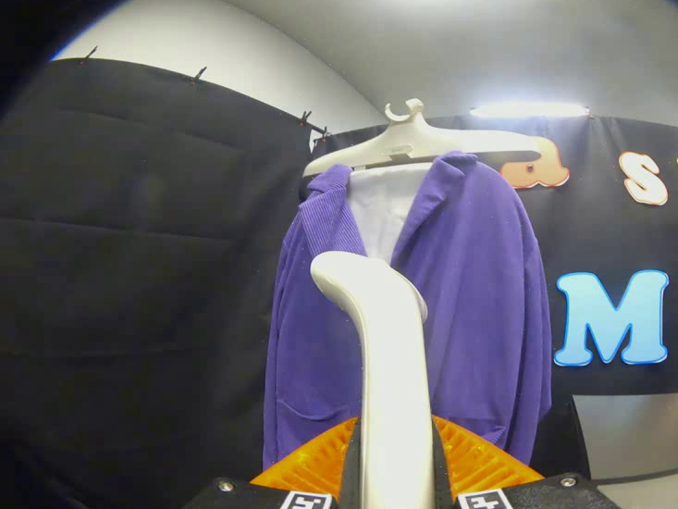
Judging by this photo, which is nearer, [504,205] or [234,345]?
[504,205]

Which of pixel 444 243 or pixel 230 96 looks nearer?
pixel 444 243

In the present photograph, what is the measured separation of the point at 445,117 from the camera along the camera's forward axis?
101.0 centimetres

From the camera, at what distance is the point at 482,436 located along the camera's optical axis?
0.755ft

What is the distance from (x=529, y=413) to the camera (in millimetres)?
232

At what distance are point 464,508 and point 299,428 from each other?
381mm

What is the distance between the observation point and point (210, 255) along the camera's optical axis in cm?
88.9

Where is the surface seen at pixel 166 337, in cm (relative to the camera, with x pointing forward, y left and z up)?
(73.4, 50.5, -24.4)

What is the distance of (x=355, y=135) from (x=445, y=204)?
3.334 ft

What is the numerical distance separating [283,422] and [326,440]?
0.343m

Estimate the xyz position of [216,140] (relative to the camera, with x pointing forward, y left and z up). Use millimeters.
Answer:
(972, 458, 479)

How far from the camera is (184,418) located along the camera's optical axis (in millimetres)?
697

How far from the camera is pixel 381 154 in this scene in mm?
434

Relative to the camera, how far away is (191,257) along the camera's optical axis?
837 mm

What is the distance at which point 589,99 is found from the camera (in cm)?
175.7

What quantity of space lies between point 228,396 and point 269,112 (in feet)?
4.179

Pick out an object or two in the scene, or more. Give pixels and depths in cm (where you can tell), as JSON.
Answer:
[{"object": "white shirt", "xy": [385, 206], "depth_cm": 39.5}, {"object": "white garment steamer", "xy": [389, 387], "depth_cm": 11.5}, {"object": "grey desk", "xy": [671, 433]}, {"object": "pale plastic hanger", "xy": [422, 142]}, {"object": "purple jacket", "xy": [477, 313], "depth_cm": 28.2}]

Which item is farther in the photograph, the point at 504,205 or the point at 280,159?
the point at 280,159
